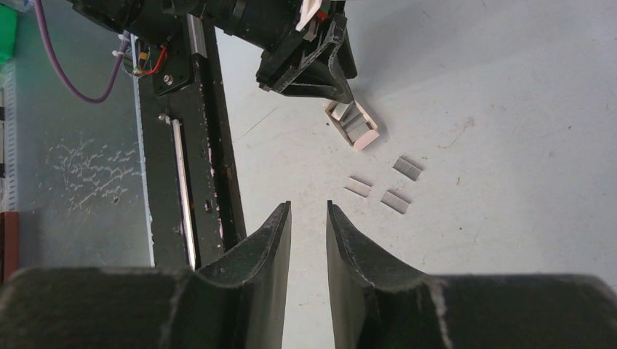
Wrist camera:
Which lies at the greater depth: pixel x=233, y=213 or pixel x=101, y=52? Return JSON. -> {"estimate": "pixel x=101, y=52"}
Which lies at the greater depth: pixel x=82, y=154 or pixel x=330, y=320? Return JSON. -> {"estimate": "pixel x=82, y=154"}
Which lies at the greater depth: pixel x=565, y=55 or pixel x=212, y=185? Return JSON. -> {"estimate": "pixel x=212, y=185"}
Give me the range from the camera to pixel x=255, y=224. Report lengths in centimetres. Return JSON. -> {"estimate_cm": 37.7}
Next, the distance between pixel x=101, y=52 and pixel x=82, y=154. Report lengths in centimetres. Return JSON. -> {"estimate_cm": 17.7}
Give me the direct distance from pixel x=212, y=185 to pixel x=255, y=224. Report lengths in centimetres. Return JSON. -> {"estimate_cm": 8.2}
